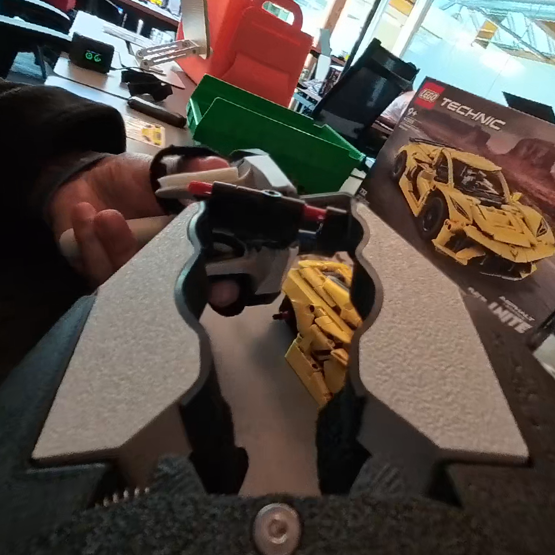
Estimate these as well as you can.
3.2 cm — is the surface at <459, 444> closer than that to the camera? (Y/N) N
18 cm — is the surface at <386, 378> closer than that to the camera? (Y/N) Y
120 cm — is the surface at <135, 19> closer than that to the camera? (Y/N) N
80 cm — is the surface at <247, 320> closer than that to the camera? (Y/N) Y
